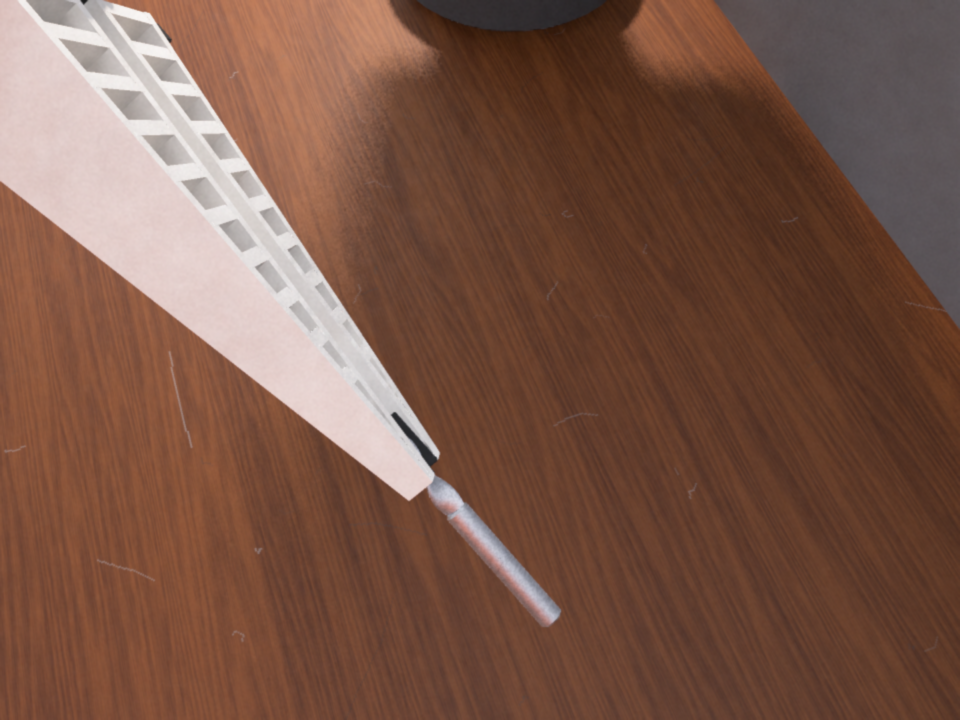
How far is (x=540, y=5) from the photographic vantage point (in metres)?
0.554

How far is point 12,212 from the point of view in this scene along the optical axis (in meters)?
0.501

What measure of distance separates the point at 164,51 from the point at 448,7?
367mm

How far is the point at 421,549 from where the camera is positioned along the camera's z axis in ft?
1.327

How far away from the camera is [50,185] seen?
17.6 centimetres

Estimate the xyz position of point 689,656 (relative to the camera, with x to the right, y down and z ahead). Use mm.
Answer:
(78, 111, 381)

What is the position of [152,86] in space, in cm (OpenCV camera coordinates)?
(-6.6, -5.5, 20.5)

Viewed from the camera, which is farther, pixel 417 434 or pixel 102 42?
pixel 417 434

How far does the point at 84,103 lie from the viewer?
0.171 m

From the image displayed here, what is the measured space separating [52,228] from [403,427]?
34.5 cm

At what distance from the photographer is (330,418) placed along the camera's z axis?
0.652 ft

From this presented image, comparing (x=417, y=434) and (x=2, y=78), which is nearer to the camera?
(x=2, y=78)

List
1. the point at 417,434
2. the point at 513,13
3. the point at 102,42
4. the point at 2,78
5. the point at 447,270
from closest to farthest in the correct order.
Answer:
the point at 2,78, the point at 102,42, the point at 417,434, the point at 447,270, the point at 513,13

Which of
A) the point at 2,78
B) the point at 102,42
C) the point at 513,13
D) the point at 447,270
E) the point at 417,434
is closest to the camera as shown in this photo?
the point at 2,78

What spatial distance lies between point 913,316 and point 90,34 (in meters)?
0.388

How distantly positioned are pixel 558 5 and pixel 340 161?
0.498ft

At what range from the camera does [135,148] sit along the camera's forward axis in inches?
6.89

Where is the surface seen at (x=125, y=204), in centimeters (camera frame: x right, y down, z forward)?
(-6.2, -2.7, 17.8)

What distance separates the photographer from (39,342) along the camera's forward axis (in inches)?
18.07

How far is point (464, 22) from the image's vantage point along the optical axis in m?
0.568

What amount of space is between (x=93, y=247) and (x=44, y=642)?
25.9cm

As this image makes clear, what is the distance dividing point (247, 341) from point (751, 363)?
30.7cm

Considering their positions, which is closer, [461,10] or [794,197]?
[794,197]
